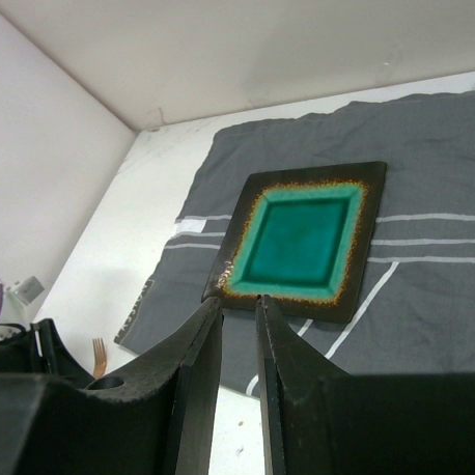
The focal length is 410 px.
Which horizontal direction in the frame leads the plate near (302, 234) to the cloth near (459, 279)?
Answer: right
i'm wondering: would 13in forward take the fingertips past the cloth near (459, 279)? Yes or no?
Answer: yes
If the gripper moves 5.6in straight forward, do its fingertips overshoot the position level with the plate near (302, 234)? Yes or no?
Answer: no
